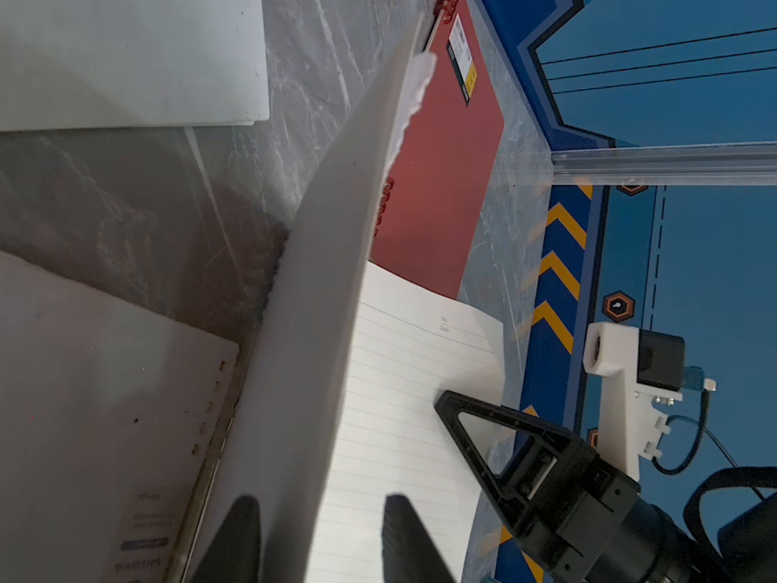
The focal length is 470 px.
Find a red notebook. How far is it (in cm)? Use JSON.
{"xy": [435, 188], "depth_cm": 41.9}
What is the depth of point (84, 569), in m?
0.19
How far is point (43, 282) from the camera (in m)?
0.17
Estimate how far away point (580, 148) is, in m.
0.79
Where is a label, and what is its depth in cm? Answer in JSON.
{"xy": [459, 47], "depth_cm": 42.9}
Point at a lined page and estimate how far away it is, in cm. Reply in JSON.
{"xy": [426, 346], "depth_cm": 32.8}
